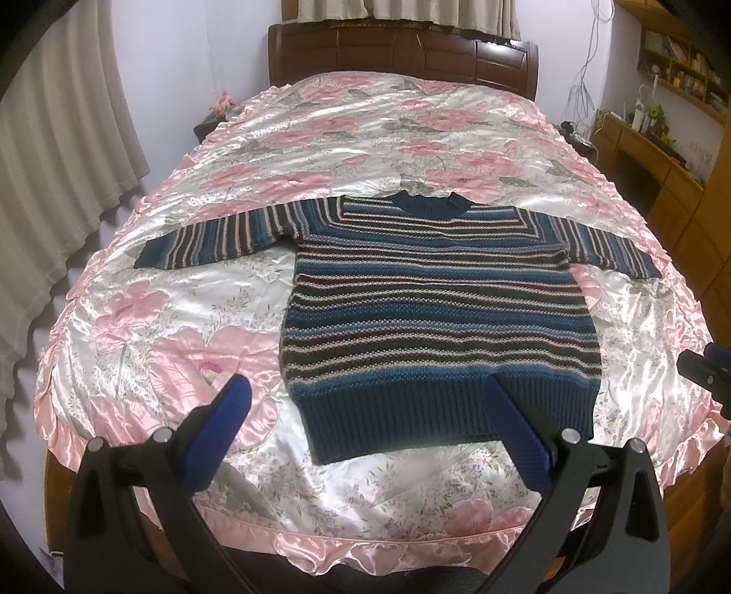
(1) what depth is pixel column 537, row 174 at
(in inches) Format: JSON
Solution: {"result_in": 28.3}
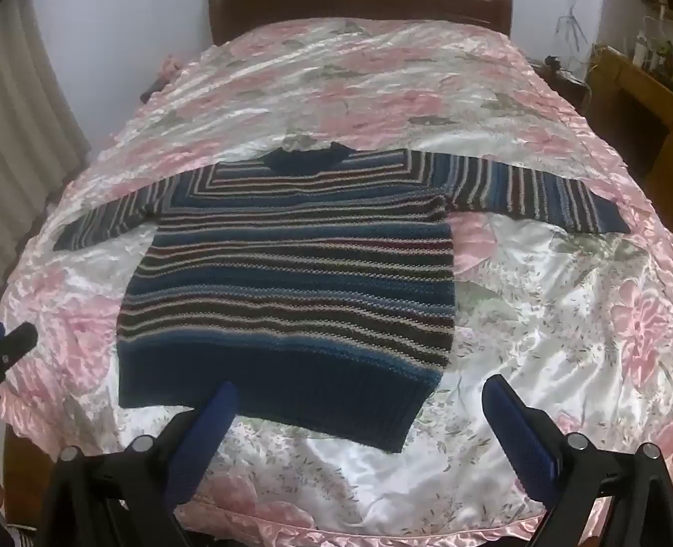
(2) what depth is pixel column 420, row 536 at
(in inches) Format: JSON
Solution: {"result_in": 8.9}
